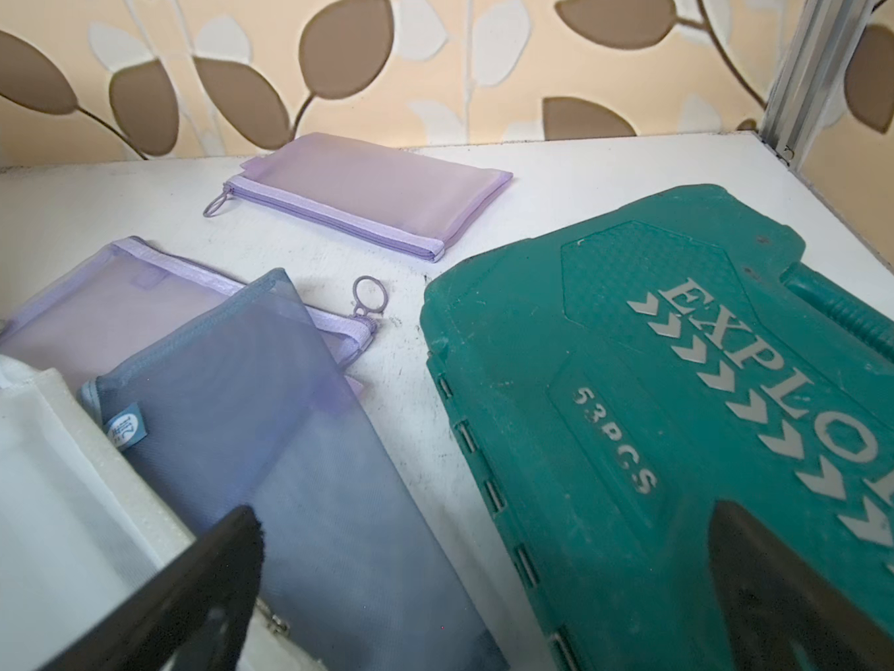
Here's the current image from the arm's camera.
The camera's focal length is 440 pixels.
Determine how far the end effector tips are from the green case at 661,374.
Answer: 0.107 m
